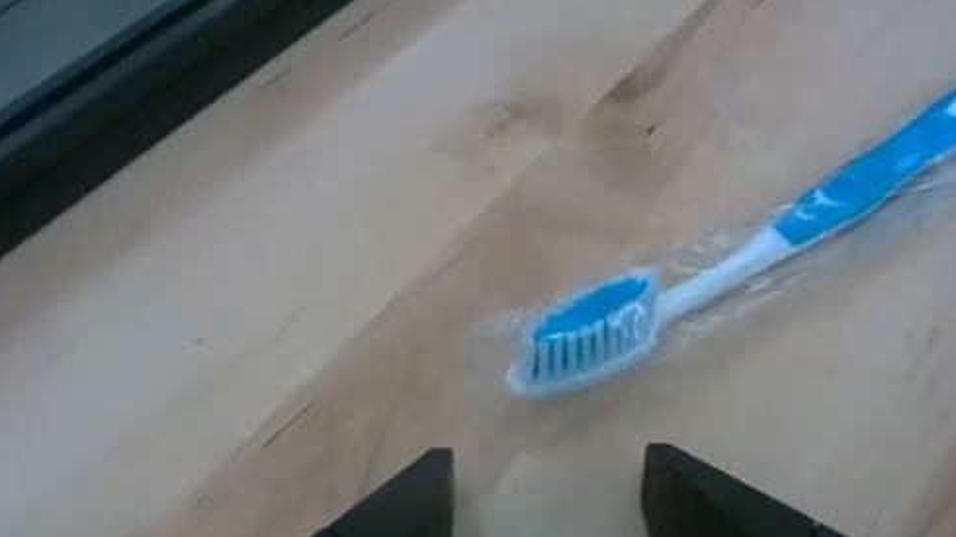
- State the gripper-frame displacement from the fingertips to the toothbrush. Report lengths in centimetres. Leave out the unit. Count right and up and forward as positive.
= (0.8, 1.9, 1.5)
